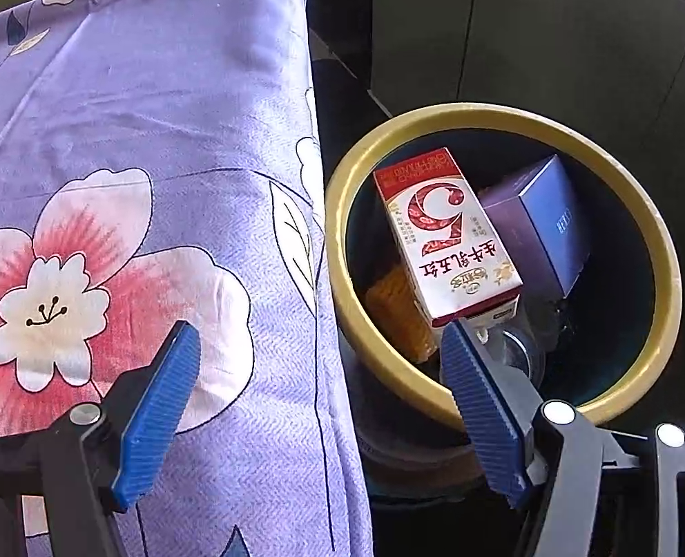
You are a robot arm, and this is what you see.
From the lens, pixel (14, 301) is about 0.150 m away.
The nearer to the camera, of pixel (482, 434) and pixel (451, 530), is pixel (482, 434).
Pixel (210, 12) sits 0.275 m from the camera.
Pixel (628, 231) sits 0.250 m from the camera.
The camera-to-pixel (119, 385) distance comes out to 0.087 m.
